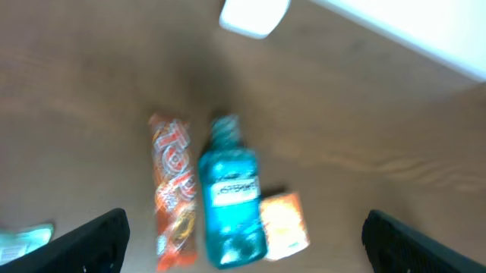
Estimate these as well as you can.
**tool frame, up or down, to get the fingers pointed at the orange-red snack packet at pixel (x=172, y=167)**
Down

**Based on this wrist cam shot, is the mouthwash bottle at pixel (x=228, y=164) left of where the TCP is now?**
Yes

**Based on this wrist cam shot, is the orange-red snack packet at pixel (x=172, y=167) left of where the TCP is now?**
Yes

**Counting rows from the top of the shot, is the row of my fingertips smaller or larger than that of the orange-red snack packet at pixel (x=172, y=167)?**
Larger

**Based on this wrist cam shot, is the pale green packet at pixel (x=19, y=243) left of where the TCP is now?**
Yes

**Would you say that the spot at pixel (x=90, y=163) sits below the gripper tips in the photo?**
No

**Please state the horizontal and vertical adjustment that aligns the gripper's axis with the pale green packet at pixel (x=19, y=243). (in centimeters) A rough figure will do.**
21 cm left, then 12 cm down

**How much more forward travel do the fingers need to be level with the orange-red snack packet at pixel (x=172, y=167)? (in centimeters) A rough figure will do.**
17 cm

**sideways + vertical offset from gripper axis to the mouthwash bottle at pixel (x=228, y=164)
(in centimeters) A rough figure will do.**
2 cm left, then 9 cm down

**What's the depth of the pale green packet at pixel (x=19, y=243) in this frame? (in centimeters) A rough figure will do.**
23 cm

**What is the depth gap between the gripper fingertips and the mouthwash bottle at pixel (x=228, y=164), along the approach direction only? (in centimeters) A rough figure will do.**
18 cm

